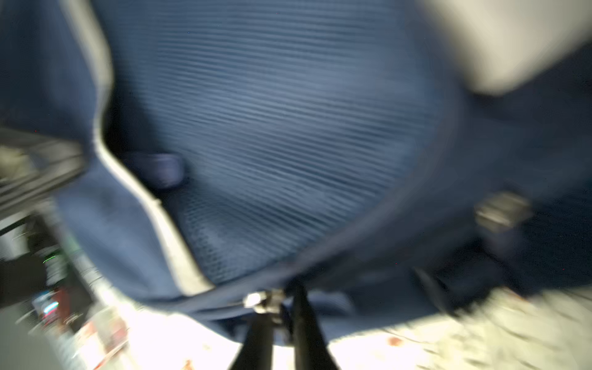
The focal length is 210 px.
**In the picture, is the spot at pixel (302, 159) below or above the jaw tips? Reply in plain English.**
The spot at pixel (302, 159) appears above the jaw tips in the picture.

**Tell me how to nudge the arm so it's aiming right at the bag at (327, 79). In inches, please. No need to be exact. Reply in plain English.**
0 inches to the right and 3 inches up in the gripper's frame.

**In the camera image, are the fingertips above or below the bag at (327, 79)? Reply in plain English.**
In the camera image, the fingertips are below the bag at (327, 79).

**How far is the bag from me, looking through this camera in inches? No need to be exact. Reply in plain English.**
Depth: 2 inches.

